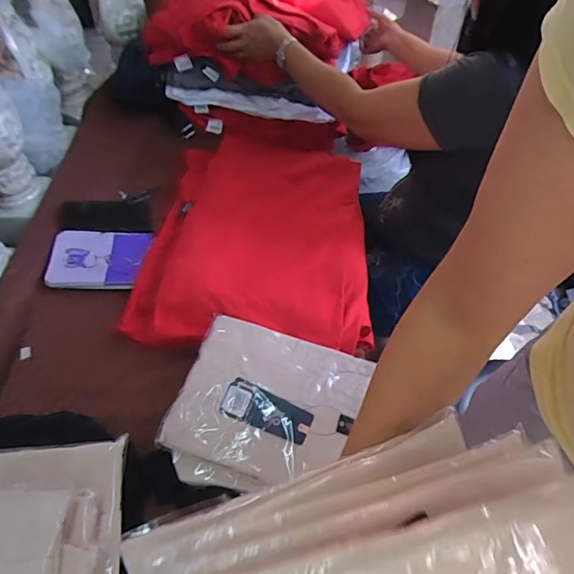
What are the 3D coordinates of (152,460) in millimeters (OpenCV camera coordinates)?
(-182, 235, 586)

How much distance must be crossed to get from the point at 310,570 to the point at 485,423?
34.6 cm

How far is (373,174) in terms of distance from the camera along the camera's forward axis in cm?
116.1

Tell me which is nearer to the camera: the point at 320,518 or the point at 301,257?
the point at 320,518

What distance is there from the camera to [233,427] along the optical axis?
0.57 meters

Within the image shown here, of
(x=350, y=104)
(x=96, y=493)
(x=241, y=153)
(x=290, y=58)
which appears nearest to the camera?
(x=96, y=493)

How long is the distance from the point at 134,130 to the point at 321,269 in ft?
1.85

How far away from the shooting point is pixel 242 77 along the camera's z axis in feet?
3.14

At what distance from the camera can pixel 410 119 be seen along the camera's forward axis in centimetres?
71.2

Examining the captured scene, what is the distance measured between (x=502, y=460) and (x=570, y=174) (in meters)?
0.20

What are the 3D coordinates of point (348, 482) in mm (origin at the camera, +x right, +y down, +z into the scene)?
(44, 140, 310)

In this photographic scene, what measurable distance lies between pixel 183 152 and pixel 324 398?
25.23 inches

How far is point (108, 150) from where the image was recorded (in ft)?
3.13

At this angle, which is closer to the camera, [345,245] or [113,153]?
[345,245]

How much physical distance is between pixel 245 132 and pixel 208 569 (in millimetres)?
893

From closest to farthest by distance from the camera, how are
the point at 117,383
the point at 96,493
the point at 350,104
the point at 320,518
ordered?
the point at 320,518, the point at 96,493, the point at 117,383, the point at 350,104

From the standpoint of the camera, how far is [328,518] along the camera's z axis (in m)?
0.27

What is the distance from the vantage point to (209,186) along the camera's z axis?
0.89 metres

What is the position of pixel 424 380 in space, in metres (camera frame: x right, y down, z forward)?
(0.114, 0.077, 0.359)

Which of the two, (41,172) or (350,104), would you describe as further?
(41,172)

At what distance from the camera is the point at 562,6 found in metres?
0.20

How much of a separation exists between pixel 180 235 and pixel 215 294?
0.17 meters

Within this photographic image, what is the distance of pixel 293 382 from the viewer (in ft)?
2.01
